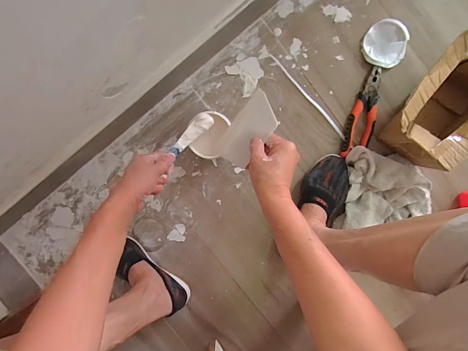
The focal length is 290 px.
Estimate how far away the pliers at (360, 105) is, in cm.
58.1
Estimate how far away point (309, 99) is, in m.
0.592
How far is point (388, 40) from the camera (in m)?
0.546
